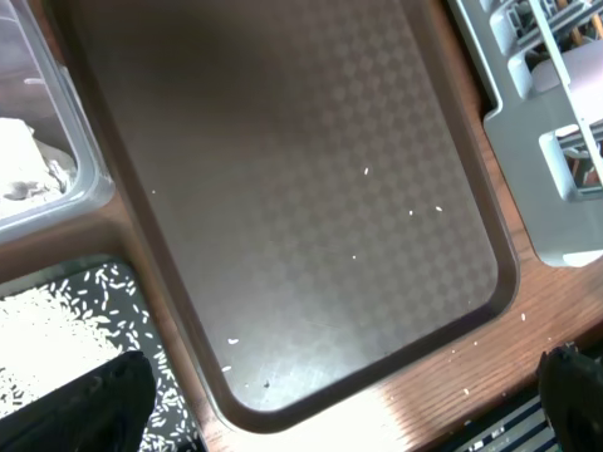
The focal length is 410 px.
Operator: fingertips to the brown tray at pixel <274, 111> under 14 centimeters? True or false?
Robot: False.
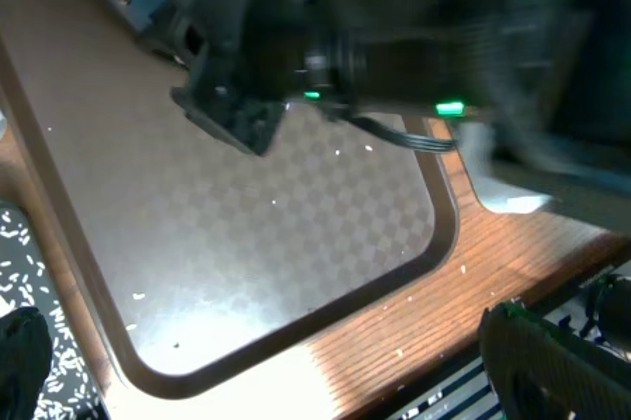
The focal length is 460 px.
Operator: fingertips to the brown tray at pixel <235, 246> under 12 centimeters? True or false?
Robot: False.
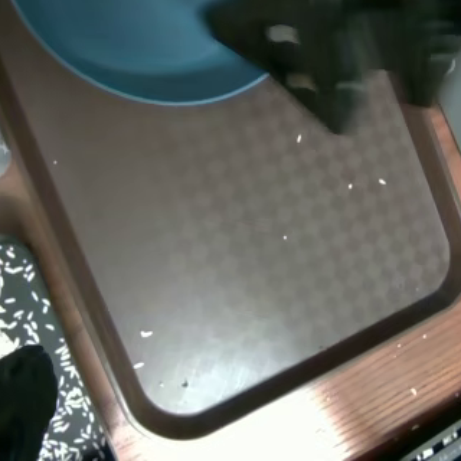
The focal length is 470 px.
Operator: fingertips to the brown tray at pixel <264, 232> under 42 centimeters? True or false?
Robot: True.
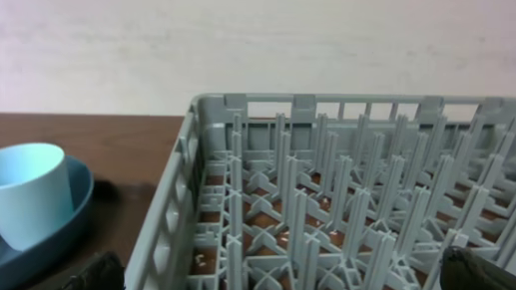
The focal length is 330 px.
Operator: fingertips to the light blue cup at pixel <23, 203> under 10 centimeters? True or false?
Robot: False.
